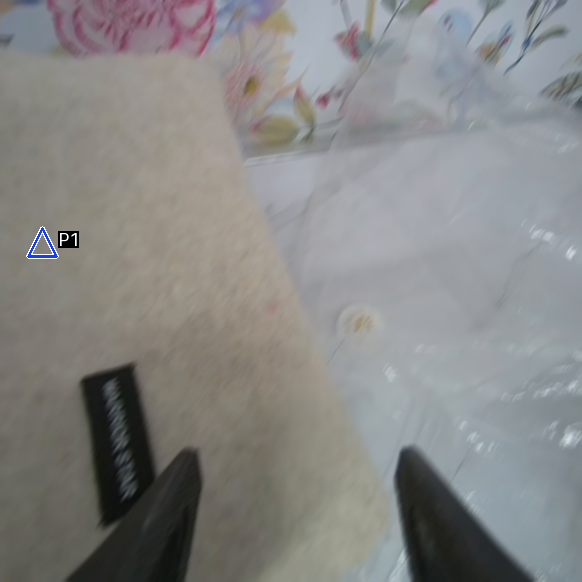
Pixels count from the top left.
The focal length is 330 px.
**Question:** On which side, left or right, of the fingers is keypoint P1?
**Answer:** Left, no doubt.

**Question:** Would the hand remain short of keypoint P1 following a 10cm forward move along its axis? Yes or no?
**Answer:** no

